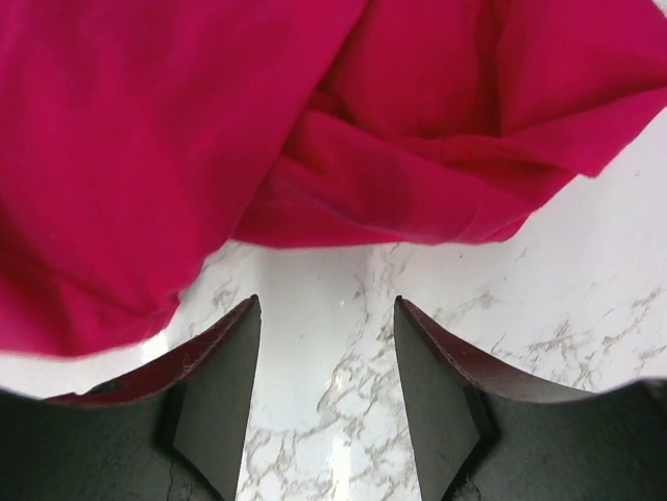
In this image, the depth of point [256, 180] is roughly 5.7 in.
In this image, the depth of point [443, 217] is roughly 5.7 in.
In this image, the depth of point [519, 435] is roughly 2.0 in.
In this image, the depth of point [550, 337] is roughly 8.3 in.
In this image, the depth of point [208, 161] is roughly 5.5 in.
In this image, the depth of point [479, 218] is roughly 5.8 in.
